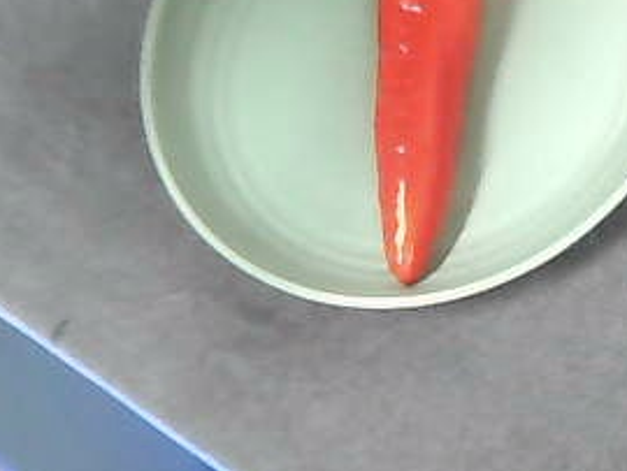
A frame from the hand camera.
How long would a straight line from the spot at (242, 26) to the carrot at (421, 35) be? Use a full sentence.
The actual distance between the spot at (242, 26) and the carrot at (421, 35) is close to 9.8 centimeters.
How long would a straight line from the spot at (56, 309) to the spot at (226, 98) be? Use a full sentence.
The actual distance between the spot at (56, 309) and the spot at (226, 98) is close to 10.5 centimeters.
How long would a straight line from the spot at (542, 460) to the plate at (604, 87) be? Use a full sentence.
The actual distance between the spot at (542, 460) and the plate at (604, 87) is close to 13.0 centimeters.
How long would a straight line from the spot at (593, 319) to the spot at (486, 263) be? Use a full sentence.
The actual distance between the spot at (593, 319) and the spot at (486, 263) is close to 4.0 centimeters.
Distance of the spot at (486, 263) from the lens? Use a full sentence.
The estimated depth of the spot at (486, 263) from the camera is 34.6 centimeters.
Camera distance of the carrot at (421, 35)? Use a full sentence.
The distance between the lens and the carrot at (421, 35) is 35.2 centimeters.
How far from the camera would you say the spot at (56, 309) is? Use a full sentence.
From the viewpoint of this photo, the spot at (56, 309) is 40.8 centimeters away.
